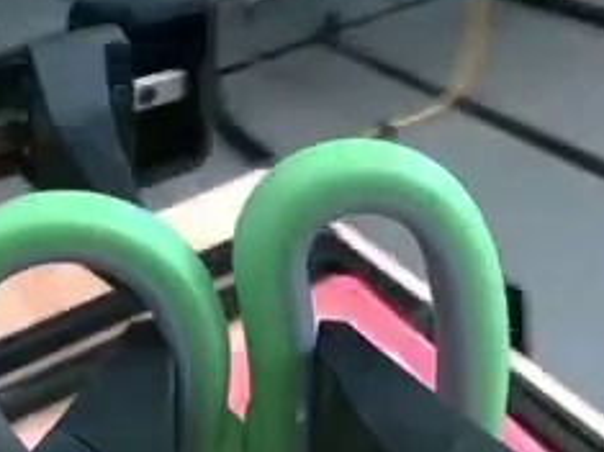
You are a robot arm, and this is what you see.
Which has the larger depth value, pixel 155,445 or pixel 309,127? pixel 309,127
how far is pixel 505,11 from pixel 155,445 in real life 11.6 ft
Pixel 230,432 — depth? 0.3 ft
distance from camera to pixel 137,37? 0.8 ft
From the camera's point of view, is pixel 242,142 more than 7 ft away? yes
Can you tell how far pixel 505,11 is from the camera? 11.2 ft
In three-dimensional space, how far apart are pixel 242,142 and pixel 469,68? 2.8 ft
